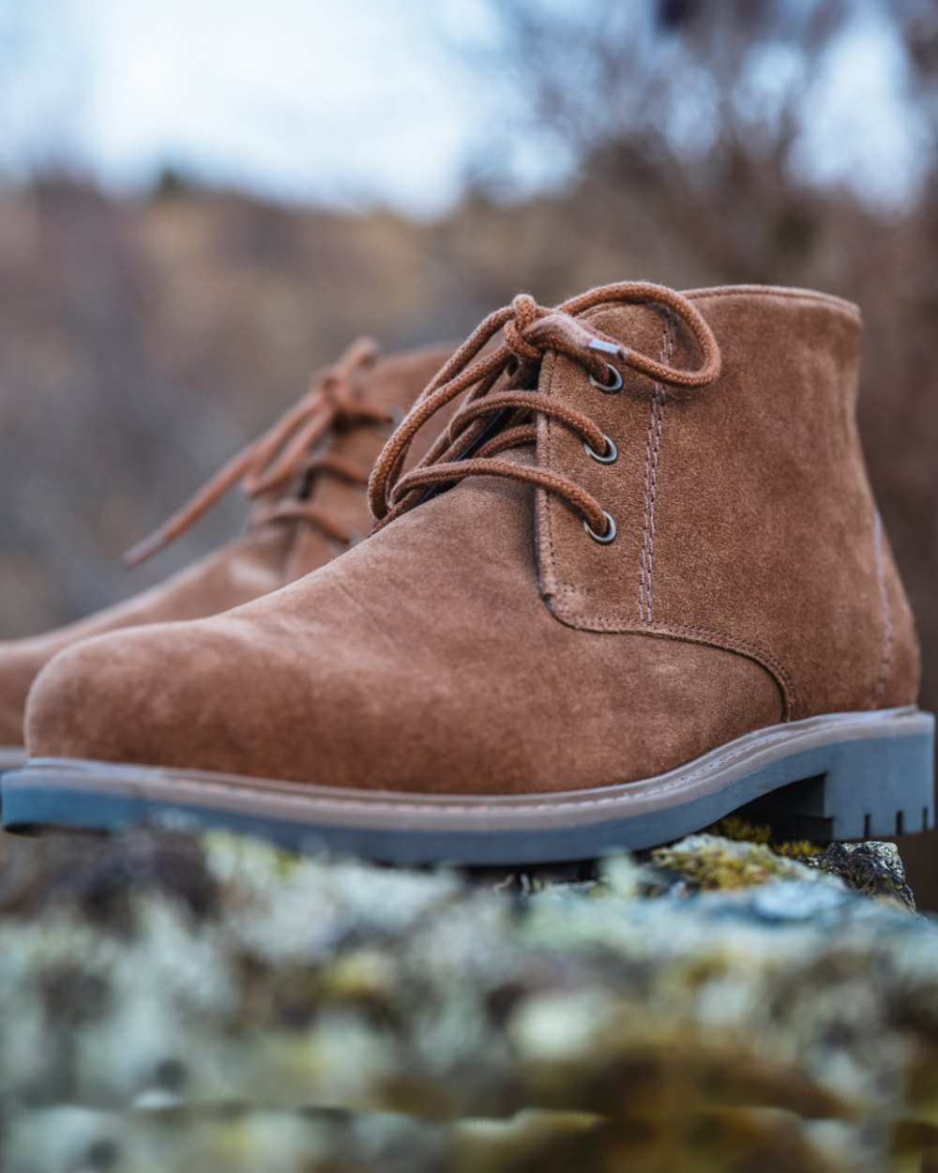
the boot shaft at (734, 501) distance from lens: 20.6 inches
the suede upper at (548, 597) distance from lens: 18.8 inches
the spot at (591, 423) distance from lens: 19.7 inches
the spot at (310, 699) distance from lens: 17.1 inches
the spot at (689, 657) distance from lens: 19.6 inches
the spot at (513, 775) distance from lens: 17.7 inches
